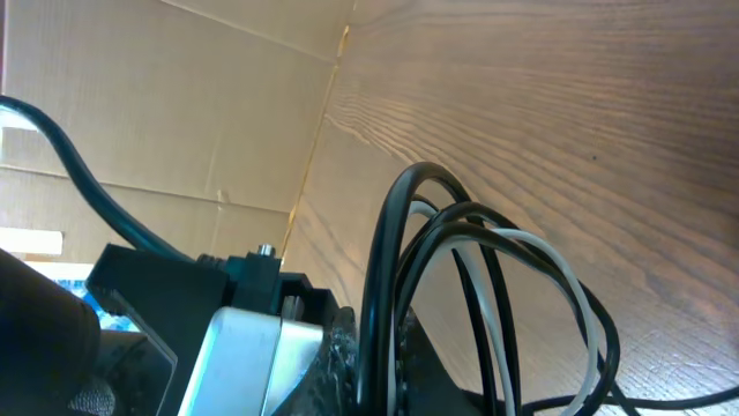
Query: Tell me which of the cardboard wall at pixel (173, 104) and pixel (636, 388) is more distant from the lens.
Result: It's the cardboard wall at pixel (173, 104).
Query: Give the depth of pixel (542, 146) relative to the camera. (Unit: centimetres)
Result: Somewhere near 33.6 cm.
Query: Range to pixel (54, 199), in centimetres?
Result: I'd say 76.2 cm.
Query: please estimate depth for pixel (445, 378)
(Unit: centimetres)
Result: Pixel (445, 378) sits about 6.4 cm away.
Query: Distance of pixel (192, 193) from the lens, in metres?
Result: Roughly 0.854 m.
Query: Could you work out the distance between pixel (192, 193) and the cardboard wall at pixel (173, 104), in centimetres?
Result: I get 19.9 cm.
